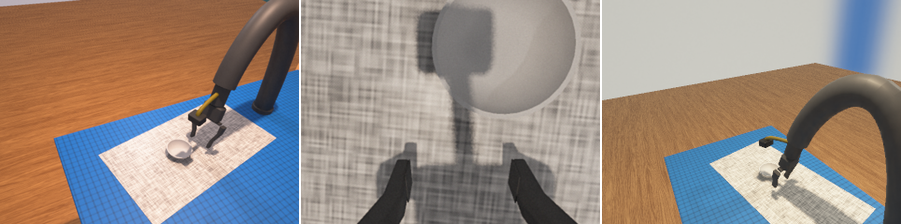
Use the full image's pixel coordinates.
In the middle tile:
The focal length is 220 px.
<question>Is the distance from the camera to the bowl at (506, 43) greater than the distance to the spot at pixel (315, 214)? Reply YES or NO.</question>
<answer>NO</answer>
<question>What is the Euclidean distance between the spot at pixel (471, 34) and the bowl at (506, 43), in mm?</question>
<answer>25 mm</answer>
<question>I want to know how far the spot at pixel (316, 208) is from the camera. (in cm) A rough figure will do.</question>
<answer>18 cm</answer>
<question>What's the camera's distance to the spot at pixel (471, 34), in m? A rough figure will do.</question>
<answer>0.15 m</answer>
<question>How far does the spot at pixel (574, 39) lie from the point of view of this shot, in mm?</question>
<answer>134 mm</answer>
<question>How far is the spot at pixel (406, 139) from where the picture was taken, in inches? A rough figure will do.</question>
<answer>7 in</answer>
